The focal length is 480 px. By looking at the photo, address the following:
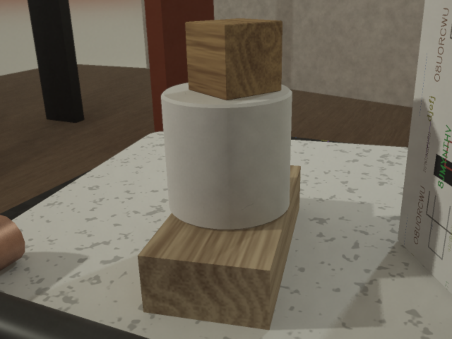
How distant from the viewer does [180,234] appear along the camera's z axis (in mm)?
224

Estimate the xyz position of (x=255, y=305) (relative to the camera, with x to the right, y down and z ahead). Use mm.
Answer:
(12, 57, 201)

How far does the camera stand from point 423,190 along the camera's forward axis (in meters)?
0.240

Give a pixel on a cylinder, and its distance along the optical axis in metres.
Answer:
[227, 157], 0.212 metres

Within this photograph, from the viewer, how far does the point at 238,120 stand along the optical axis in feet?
0.676

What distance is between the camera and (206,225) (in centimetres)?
22.6

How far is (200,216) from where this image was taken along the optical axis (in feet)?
0.739

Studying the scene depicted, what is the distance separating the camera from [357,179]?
359 millimetres

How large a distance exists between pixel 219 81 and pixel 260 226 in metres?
0.071

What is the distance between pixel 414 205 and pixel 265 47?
11.4 cm

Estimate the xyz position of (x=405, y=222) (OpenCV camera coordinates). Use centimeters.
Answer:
(9.7, 2.9, 26.1)

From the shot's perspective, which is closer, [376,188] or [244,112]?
[244,112]

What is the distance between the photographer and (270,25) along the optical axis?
213 millimetres

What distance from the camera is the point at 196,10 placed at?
2.634 meters

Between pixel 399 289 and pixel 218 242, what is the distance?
0.295ft

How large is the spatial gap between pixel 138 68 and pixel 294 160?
17.166 feet

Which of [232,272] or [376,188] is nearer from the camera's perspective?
[232,272]
